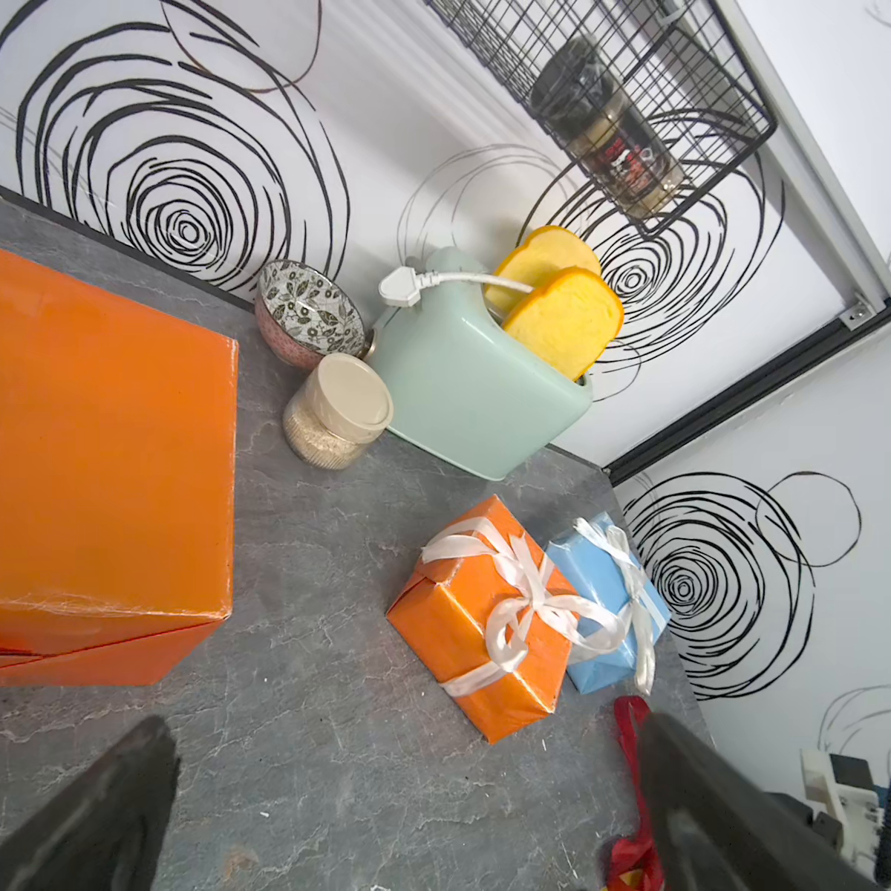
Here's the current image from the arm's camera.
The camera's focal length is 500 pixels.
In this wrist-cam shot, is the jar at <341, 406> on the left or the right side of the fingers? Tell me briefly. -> I'm going with left.
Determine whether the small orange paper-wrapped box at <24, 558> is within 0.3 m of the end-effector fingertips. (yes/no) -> Yes
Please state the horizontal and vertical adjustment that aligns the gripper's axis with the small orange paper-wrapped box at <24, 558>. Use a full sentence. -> It's 0.151 m left and 0.038 m down in the gripper's frame.
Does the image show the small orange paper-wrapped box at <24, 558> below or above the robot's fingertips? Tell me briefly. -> The small orange paper-wrapped box at <24, 558> appears above the robot's fingertips in the image.
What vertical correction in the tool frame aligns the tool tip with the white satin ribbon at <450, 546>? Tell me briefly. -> It's 0.165 m down in the gripper's frame.
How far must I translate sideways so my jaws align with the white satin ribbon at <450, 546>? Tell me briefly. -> Approximately 0.039 m right.
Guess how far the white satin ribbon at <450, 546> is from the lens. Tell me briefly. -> Its depth is about 0.414 m.
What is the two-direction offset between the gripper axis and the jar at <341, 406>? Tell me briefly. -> Go 0.051 m left and 0.070 m down.
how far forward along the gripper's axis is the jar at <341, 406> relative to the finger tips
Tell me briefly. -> Approx. 0.326 m.
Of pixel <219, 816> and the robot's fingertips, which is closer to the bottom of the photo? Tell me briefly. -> Pixel <219, 816> is closer to the bottom edge than the robot's fingertips.
